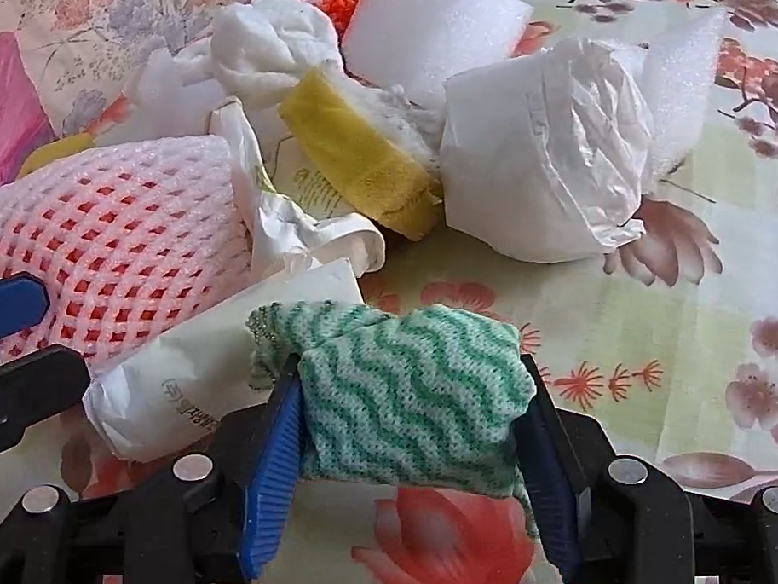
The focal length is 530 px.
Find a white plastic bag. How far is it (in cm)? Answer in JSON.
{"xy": [549, 133], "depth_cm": 14.8}
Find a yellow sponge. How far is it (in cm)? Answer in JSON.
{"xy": [378, 180], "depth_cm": 16.1}
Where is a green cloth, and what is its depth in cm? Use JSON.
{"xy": [416, 399], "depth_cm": 9.6}
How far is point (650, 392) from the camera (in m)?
0.146
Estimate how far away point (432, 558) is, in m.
0.125
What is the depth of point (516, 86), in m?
0.158
